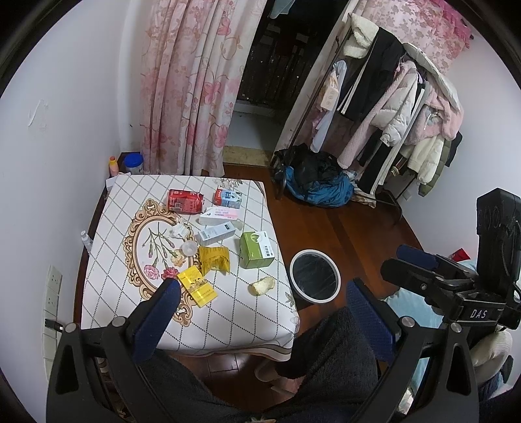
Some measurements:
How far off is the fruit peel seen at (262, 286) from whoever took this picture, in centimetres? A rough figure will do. 49
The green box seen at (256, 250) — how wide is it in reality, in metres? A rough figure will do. 0.08
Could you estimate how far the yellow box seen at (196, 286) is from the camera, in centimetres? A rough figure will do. 43
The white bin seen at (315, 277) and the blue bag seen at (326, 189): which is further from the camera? blue bag
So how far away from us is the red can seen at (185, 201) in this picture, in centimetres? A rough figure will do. 54
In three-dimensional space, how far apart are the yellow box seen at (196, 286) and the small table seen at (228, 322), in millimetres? 112
